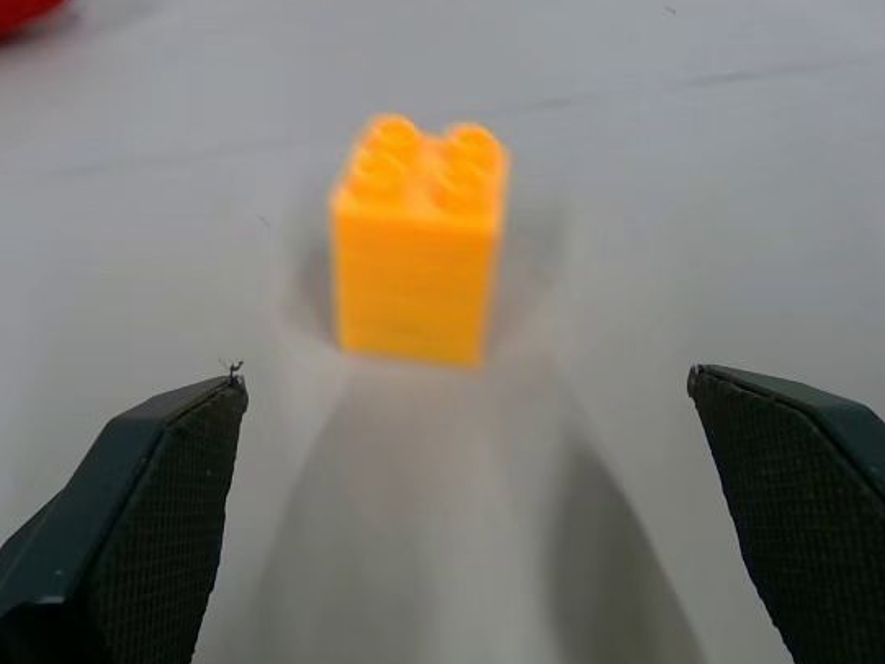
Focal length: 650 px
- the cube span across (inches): 1.3
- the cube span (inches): 1.9
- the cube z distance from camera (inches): 4.9
